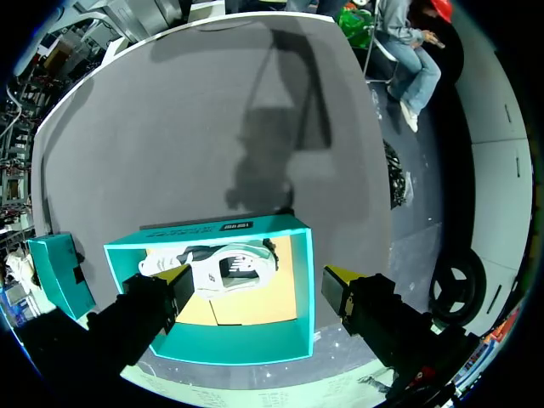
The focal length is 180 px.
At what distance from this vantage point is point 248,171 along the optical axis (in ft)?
1.219

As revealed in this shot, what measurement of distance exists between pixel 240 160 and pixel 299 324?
15.92 inches

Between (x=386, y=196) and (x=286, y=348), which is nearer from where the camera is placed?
(x=286, y=348)

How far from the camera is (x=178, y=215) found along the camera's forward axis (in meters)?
0.371

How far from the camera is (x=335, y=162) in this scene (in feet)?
1.248

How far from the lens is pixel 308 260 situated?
0.840ft

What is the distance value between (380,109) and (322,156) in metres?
1.351

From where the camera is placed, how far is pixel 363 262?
0.408 m

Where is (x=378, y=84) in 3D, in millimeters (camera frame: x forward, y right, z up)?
(1141, 1036, 1095)

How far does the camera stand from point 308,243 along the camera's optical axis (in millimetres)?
251

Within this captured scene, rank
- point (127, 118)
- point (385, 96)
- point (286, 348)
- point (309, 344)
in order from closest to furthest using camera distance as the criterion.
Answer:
1. point (309, 344)
2. point (286, 348)
3. point (127, 118)
4. point (385, 96)

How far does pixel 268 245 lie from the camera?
38.2 centimetres

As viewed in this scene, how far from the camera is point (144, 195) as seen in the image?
0.361m

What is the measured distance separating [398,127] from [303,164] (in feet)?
4.867

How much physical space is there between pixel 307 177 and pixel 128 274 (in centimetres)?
45.2

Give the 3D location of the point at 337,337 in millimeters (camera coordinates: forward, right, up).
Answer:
(1286, 699, -1309)

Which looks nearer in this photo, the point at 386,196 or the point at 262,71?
the point at 262,71

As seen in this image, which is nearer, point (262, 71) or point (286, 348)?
point (286, 348)

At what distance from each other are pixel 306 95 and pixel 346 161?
0.183m

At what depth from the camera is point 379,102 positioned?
1.151 meters

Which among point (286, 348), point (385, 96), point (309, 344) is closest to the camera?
point (309, 344)

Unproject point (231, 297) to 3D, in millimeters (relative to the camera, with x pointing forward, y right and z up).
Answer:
(387, -83, -226)

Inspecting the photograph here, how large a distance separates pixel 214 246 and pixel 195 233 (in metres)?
0.054
